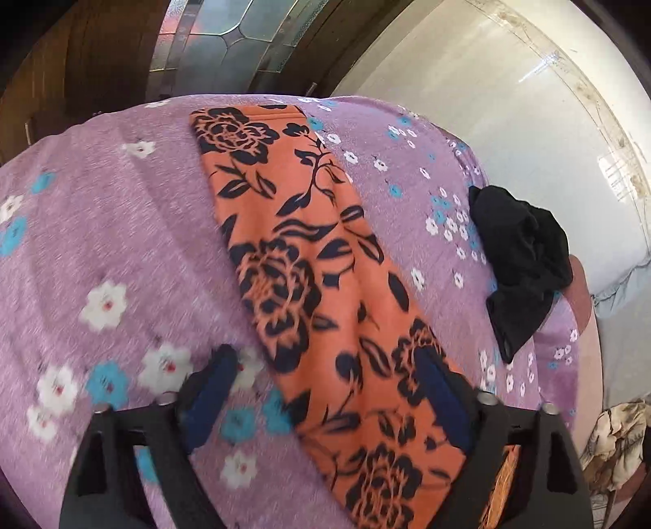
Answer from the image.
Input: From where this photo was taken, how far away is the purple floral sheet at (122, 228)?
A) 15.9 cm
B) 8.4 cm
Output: B
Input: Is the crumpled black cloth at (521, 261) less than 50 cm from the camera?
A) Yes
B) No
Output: A
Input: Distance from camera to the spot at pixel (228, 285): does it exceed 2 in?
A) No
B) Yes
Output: B
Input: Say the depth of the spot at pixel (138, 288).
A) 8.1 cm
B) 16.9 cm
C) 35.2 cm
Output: A
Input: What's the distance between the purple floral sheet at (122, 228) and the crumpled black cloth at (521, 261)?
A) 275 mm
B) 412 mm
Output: B
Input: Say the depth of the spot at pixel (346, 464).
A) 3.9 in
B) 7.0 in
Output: A
